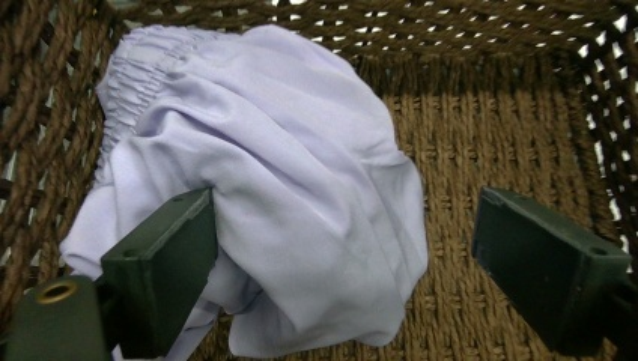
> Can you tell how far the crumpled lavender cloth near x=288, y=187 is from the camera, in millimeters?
95 mm
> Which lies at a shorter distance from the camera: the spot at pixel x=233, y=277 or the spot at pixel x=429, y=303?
The spot at pixel x=233, y=277
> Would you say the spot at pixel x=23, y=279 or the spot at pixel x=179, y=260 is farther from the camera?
The spot at pixel x=23, y=279
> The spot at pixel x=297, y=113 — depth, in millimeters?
103 mm
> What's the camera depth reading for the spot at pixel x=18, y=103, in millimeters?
103 mm
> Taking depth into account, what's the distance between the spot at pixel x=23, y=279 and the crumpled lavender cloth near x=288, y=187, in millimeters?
91 mm
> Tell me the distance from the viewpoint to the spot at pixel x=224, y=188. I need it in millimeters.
85 mm
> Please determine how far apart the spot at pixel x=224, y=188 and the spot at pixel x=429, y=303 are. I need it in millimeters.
125 mm
